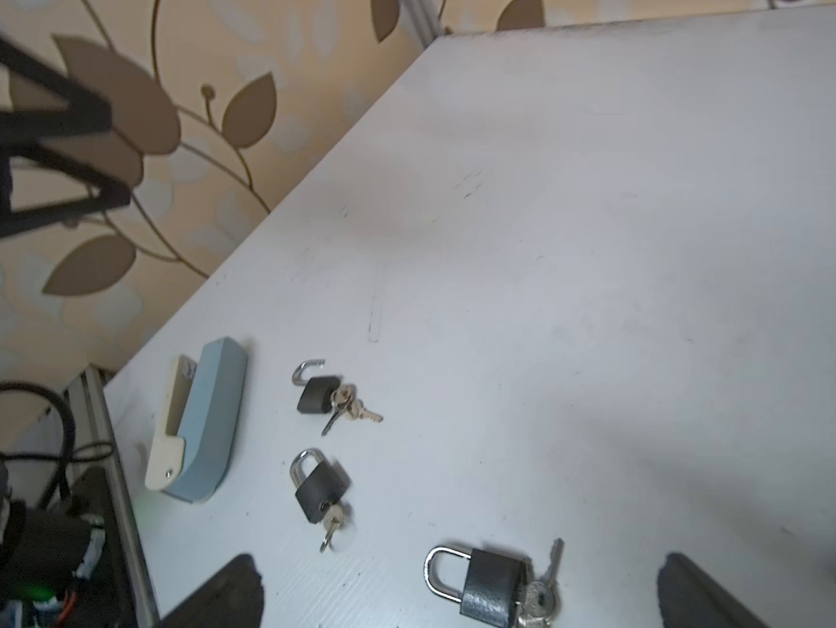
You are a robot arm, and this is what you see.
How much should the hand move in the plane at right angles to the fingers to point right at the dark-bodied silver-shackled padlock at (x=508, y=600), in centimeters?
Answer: right: 2.6, then down: 11.5
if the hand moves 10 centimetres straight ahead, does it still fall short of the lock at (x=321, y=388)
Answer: Yes.
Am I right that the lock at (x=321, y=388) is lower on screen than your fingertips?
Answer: No.
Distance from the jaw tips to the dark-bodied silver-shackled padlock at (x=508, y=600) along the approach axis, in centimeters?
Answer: 6.9
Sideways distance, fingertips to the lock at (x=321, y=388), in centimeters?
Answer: left: 11.6
